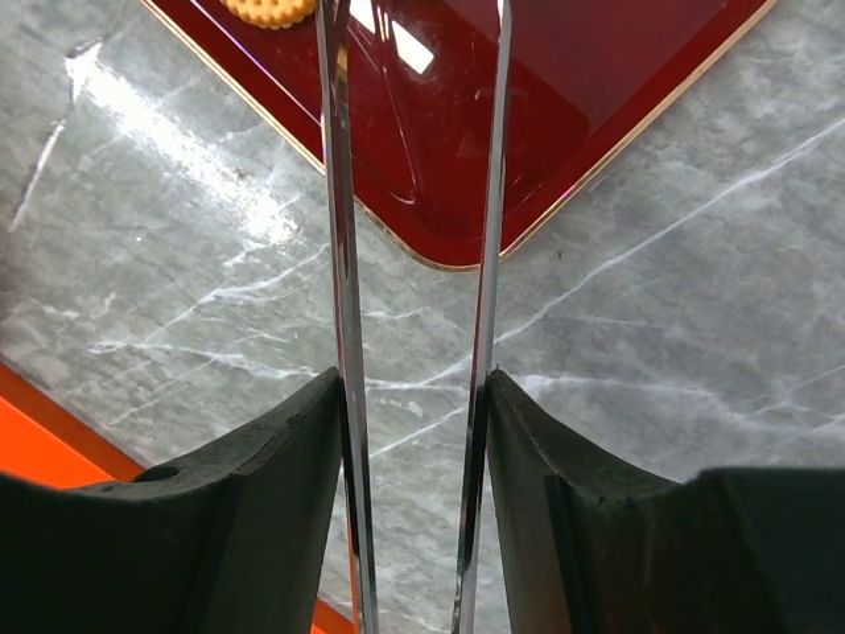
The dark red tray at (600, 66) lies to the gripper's right.
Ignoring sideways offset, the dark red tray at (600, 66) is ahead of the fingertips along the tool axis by 11 cm.
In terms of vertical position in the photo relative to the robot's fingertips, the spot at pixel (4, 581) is further down.
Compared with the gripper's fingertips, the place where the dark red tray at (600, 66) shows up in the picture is higher.
